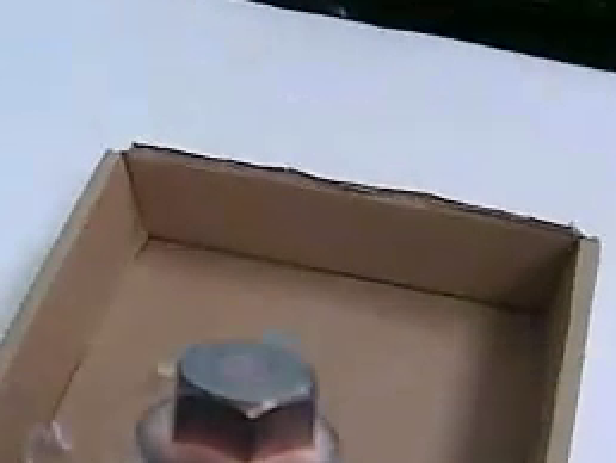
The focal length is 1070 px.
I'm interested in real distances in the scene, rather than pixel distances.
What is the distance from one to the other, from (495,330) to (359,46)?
156 mm

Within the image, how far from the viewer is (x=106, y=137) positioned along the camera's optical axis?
0.429 m

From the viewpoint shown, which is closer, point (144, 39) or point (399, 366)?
point (399, 366)

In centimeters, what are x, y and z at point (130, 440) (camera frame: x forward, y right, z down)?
(33.3, -5.6, 6.6)

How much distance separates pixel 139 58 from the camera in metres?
0.460

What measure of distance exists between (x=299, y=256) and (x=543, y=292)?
8.1cm

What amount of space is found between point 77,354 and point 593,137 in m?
0.214

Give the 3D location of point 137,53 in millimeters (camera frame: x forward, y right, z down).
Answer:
(463, -73, -75)

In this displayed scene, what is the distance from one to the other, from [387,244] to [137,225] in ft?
0.292

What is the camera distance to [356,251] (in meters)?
0.361

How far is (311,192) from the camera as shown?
0.351 m

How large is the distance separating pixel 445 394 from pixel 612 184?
0.382 ft

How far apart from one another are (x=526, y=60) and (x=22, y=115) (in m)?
0.206

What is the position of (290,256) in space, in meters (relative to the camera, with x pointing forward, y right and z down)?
(0.370, -0.006, 0.009)

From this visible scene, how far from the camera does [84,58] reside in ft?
1.517

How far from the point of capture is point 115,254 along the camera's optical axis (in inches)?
14.35

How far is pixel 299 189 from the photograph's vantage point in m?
0.351

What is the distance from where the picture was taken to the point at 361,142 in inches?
16.98

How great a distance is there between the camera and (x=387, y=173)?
421 mm

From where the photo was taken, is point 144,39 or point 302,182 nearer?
point 302,182
